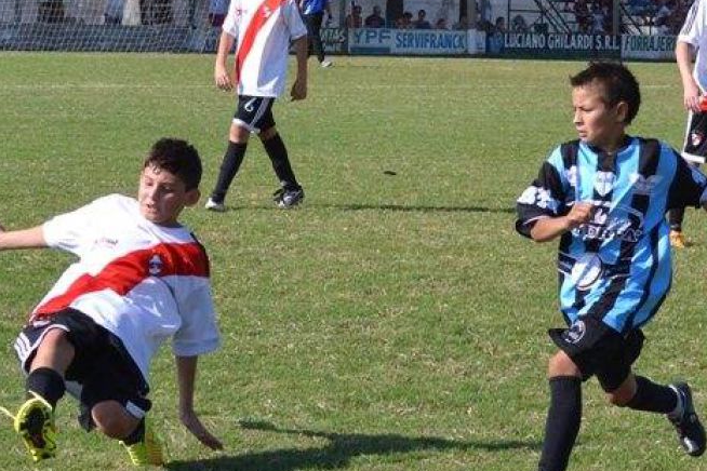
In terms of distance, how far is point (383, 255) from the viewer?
18268 millimetres

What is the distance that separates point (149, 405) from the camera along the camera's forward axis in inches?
393

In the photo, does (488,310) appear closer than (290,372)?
No

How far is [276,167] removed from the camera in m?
21.9

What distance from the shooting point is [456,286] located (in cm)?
1651

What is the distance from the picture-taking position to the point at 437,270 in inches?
683

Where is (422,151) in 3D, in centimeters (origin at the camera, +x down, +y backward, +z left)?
(-78, -2971, -64)

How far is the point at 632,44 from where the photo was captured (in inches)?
3119

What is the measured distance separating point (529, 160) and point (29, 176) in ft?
18.6

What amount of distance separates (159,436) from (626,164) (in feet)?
7.22

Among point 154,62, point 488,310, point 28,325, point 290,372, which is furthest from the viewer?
point 154,62

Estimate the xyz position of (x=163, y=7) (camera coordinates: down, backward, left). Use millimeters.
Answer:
(-4849, -67950, 4024)

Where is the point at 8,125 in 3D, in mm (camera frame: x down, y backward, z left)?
(-1109, -32376, 3491)

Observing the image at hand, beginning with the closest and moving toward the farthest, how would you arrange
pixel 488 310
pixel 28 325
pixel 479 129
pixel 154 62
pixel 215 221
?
pixel 28 325, pixel 488 310, pixel 215 221, pixel 479 129, pixel 154 62

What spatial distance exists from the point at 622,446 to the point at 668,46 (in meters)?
69.7

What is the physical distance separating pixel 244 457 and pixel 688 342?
401 centimetres

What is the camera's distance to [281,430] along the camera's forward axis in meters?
11.2

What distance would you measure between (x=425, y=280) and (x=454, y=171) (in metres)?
10.0

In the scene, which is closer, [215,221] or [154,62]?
[215,221]

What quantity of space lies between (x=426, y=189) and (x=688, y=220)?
10.9ft

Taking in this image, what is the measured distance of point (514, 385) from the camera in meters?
12.6

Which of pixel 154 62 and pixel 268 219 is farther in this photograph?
pixel 154 62

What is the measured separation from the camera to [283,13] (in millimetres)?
21881
